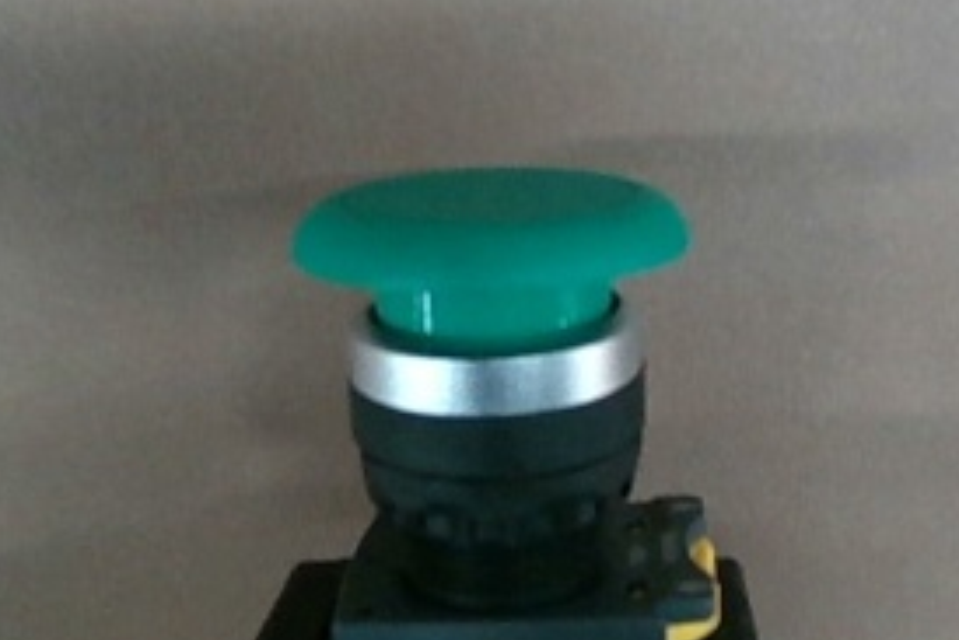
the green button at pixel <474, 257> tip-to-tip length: 3.6 centimetres
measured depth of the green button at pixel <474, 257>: 12.6 centimetres
